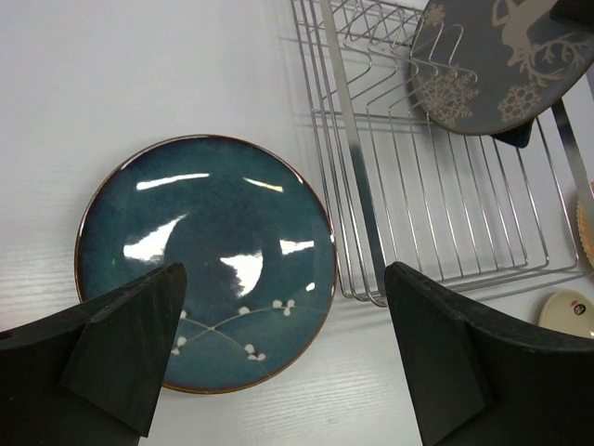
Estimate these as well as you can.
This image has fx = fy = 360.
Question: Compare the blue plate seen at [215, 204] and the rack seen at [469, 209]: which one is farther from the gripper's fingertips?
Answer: the rack

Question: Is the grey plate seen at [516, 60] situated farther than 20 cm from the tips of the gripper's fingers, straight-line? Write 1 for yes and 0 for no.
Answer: 1

